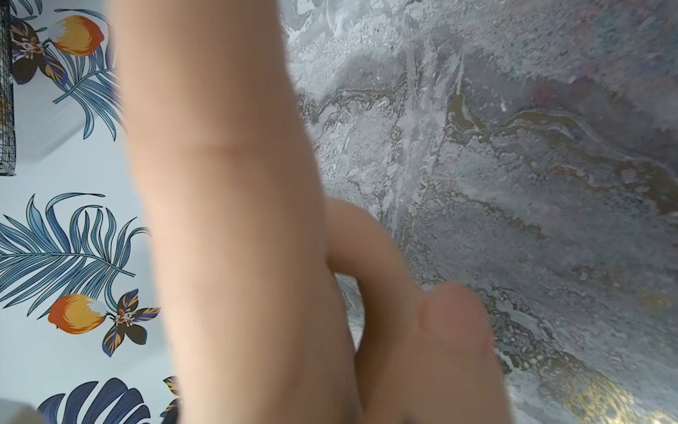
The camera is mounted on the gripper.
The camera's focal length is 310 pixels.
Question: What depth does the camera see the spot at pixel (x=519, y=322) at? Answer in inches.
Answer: roughly 6.9 inches

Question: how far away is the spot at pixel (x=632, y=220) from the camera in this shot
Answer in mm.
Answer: roughly 141 millimetres

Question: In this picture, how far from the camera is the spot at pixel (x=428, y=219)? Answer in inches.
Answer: roughly 8.5 inches

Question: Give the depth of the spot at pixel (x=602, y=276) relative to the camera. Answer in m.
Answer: roughly 0.148 metres

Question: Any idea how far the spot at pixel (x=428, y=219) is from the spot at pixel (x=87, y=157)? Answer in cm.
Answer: roughly 69.1 centimetres

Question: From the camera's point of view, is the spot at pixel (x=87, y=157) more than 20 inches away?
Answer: yes

